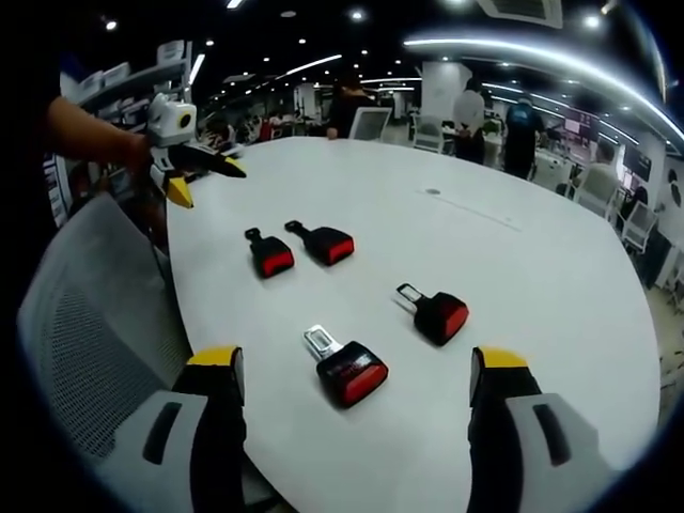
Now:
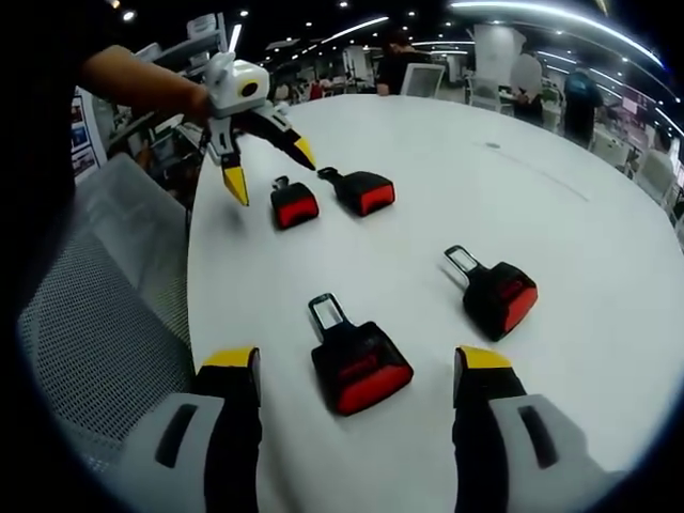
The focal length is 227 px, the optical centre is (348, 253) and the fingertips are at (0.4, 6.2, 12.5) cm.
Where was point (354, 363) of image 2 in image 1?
[349, 368]
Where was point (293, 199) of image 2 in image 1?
[272, 252]
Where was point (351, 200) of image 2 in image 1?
[318, 252]
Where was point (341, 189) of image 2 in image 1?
[310, 243]
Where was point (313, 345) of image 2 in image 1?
[315, 363]
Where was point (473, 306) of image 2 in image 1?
[422, 324]
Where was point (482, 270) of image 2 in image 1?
[425, 300]
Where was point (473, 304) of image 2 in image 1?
[422, 323]
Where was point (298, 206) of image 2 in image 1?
[277, 259]
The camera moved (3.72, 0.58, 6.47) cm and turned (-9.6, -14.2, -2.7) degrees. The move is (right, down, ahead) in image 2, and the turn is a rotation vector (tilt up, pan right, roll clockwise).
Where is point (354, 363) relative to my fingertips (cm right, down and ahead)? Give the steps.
In image 1: (349, 368)
Lens distortion: small
Without the rotation = (349, 368) rotated by (9.6, 14.2, 2.7) degrees = (400, 327)
Disparity in x = 400 - 354 = 46 px
Pixels from centre = 400 - 348 = 52 px
Depth = (focal length * move right - pixels from centre * move ahead) / disparity = (227 * 3.72 - 52 * 6.47) / 46 = (844.44 - 336.44) / 46 = 508 / 46 = 11.0 cm
Right of the camera: about 0.3 cm
Down from the camera: about 5.9 cm
Offset = (right, down, depth) - fingertips = (0.3, 5.9, 11.0) - (0.4, 6.2, 12.5) = (-0.1, -0.3, -1.5) cm
Would closing now pinch that exact spot? yes
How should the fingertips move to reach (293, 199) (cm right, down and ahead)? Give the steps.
In image 1: (272, 252)
Lens distortion: small
Without the rotation = (272, 252) rotated by (9.6, 14.2, 2.7) degrees = (331, 212)
Disparity in x = 331 - 293 = 38 px
Pixels from centre = 331 - 348 = -17 px
Depth = (focal length * move right - pixels from centre * move ahead) / disparity = (227 * 3.72 - (-17) * 6.47) / 38 = (844.44 - (-109.99)) / 38 = 954.43 / 38 = 25.1 cm
Right of the camera: about -6.4 cm
Down from the camera: about -6.2 cm
Offset = (right, down, depth) - fingertips = (-6.4, -6.2, 25.1) - (0.4, 6.2, 12.5) = (-6.8, -12.4, 12.6) cm
Would closing now pinch that exact spot? no
